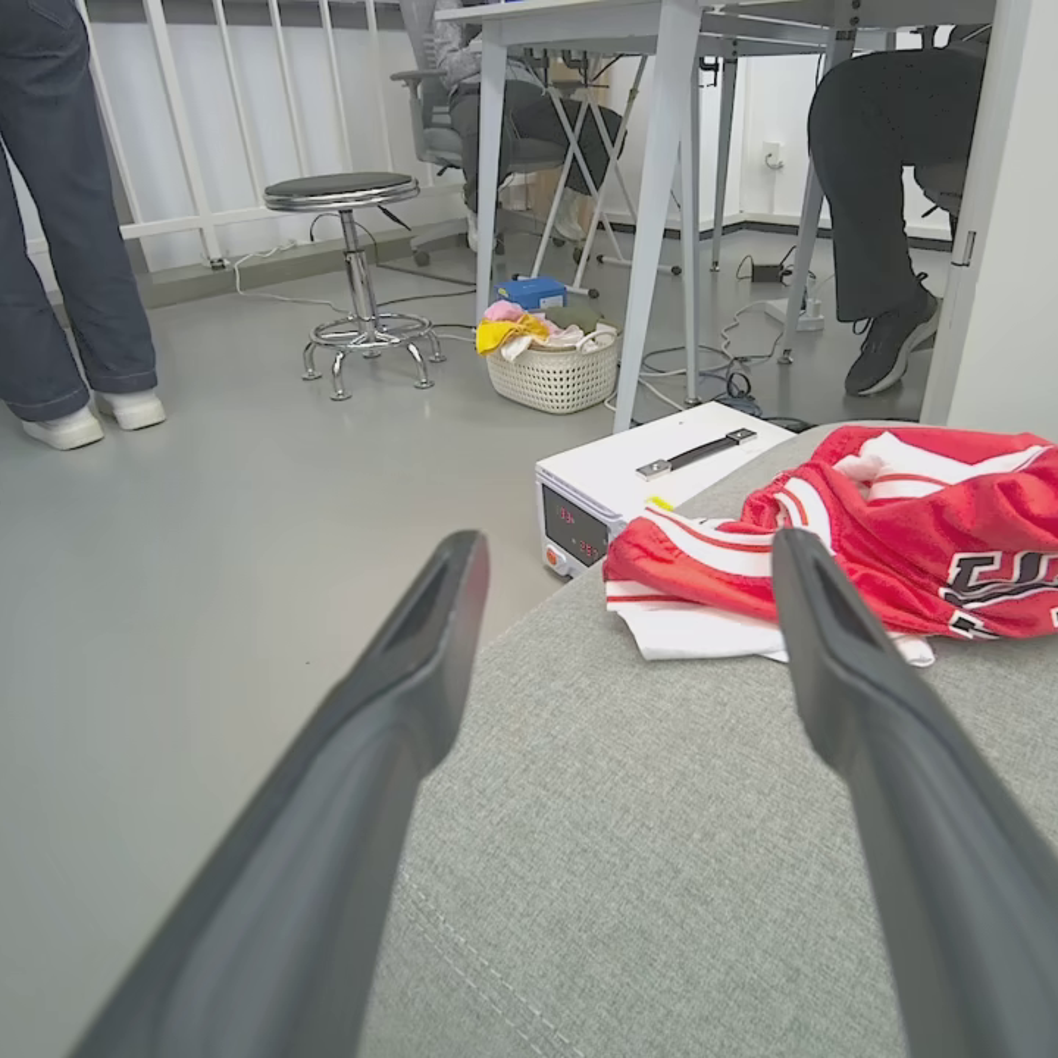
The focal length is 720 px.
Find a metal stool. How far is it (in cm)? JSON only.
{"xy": [373, 332], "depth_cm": 174.8}
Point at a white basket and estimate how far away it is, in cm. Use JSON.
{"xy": [557, 379], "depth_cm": 146.1}
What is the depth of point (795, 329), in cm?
184.3
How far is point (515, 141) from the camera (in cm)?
246.8
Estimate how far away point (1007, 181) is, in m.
0.666
